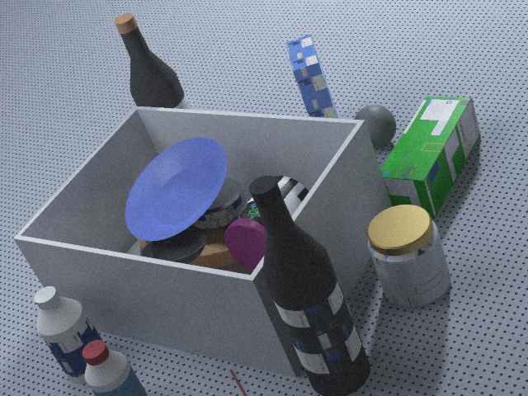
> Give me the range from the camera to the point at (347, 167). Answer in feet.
4.3
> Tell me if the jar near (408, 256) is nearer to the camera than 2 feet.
No.
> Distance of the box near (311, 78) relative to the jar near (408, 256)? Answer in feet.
1.2
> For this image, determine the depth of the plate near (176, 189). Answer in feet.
4.7
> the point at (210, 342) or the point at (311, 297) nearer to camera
point at (311, 297)
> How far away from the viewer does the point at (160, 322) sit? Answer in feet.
4.4
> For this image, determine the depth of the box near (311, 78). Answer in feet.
4.9
